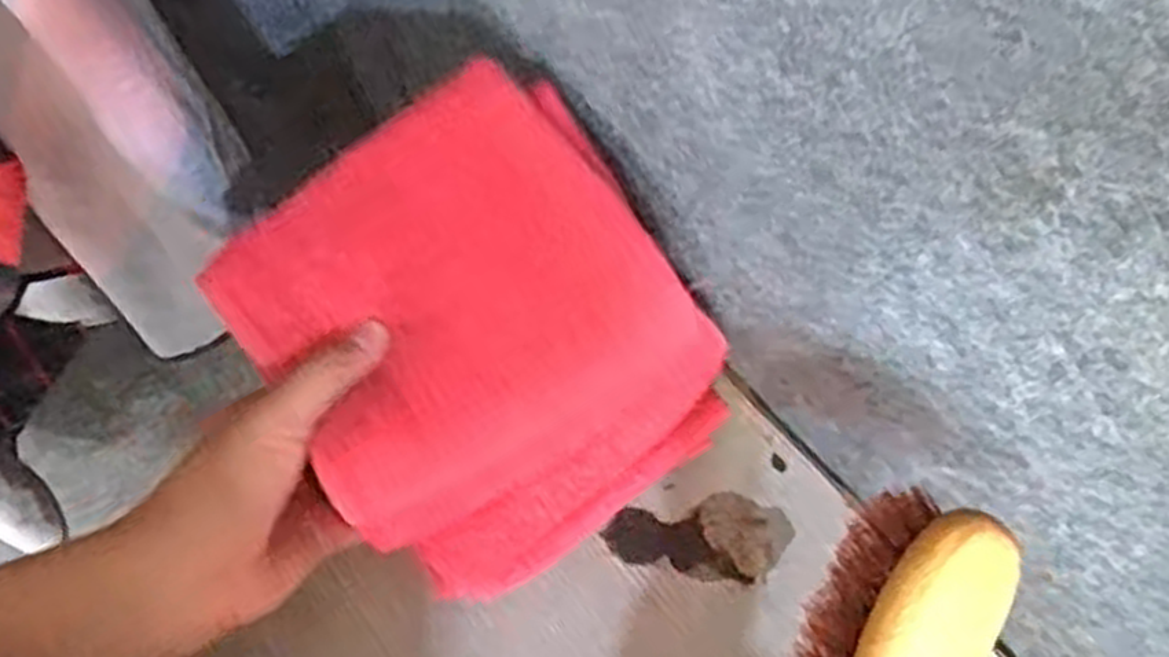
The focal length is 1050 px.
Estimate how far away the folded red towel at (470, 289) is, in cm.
41.1
